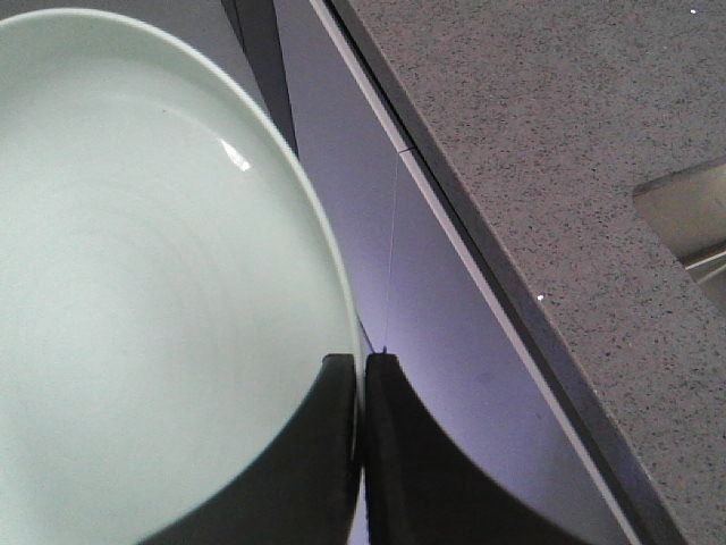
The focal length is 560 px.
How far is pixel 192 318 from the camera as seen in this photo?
14.9 centimetres

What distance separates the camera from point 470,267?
1.542ft

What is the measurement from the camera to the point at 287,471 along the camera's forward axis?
0.072 meters

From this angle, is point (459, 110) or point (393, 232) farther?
point (393, 232)

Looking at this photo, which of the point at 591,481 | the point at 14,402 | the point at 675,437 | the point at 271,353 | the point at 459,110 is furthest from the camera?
the point at 459,110

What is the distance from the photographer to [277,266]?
14.0 centimetres

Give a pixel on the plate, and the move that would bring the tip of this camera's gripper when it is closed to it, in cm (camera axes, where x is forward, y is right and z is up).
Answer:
[148, 273], offset (3.2, -5.9, 2.5)

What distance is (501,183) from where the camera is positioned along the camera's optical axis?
0.433 metres

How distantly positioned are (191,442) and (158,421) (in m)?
0.012

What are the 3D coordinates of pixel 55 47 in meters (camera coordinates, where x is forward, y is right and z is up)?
(0.145, -0.080, 0.054)

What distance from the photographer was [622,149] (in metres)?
0.448

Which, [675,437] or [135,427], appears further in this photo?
[675,437]

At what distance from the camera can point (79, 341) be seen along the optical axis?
158mm

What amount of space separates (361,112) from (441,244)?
19.5cm

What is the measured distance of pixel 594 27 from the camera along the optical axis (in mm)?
525

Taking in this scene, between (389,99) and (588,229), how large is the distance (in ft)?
0.831

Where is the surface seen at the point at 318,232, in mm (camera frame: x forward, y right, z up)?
(123, -10, 5)

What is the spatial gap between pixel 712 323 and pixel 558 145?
172 mm
